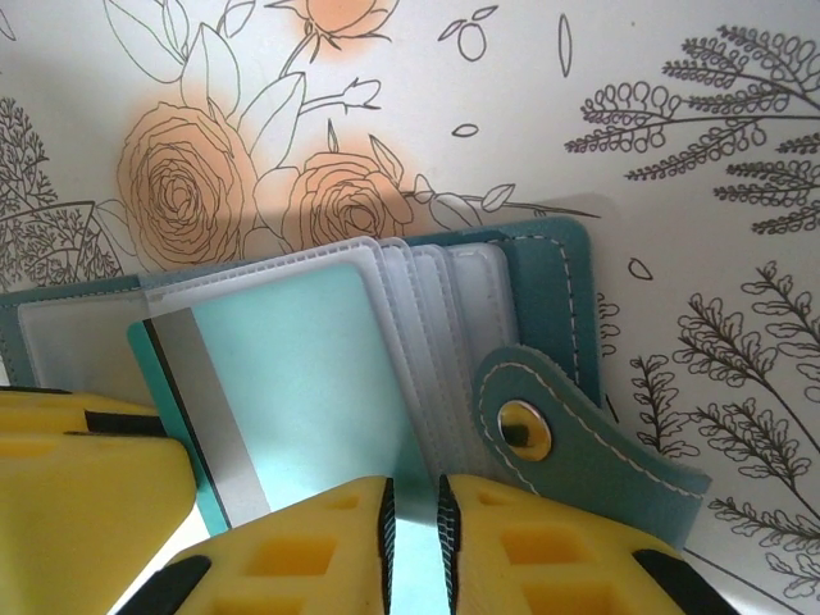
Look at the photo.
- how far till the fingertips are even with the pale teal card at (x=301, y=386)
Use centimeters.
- 0.8 cm
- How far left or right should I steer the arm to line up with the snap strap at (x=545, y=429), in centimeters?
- 1.9 cm to the right
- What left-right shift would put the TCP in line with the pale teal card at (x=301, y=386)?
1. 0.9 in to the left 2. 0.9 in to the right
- 1.
